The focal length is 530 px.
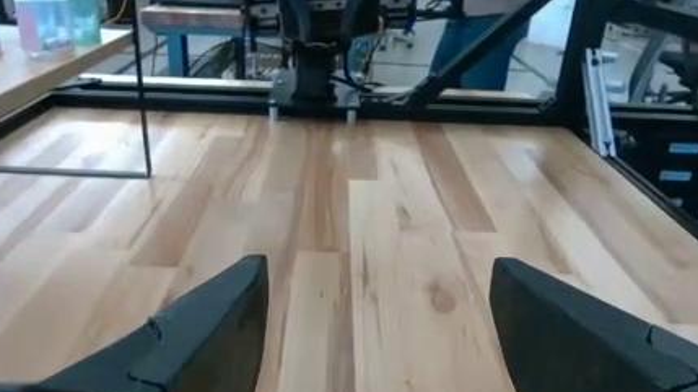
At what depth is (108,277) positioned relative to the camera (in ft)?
1.25

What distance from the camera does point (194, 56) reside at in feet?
6.43

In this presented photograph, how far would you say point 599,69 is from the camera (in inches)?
27.15

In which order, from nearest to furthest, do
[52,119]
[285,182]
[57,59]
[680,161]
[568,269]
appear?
[57,59], [568,269], [285,182], [52,119], [680,161]

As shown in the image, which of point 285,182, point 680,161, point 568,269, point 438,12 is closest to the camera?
point 568,269

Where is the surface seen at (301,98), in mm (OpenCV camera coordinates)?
(-65, -134, 723)

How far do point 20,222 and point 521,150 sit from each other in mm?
543

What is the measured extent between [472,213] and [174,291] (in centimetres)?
27.8

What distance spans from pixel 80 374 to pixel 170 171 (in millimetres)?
515

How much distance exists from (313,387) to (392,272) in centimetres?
13.0

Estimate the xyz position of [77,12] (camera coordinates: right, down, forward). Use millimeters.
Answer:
(-205, -139, 391)

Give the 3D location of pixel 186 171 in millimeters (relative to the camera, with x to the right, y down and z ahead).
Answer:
(-171, -26, 550)

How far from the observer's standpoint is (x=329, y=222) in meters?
0.47

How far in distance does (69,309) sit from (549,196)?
1.457 ft

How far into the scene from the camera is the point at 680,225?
0.50 m

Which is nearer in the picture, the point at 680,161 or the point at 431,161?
the point at 431,161

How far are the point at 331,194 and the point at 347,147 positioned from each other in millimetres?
131

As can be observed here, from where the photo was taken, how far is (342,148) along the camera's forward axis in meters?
0.63

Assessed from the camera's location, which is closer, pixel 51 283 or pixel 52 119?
pixel 51 283

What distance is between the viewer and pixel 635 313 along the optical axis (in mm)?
378

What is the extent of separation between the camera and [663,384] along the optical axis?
2.40 inches

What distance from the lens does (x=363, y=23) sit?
1.960 feet

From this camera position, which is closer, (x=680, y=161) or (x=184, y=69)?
(x=680, y=161)
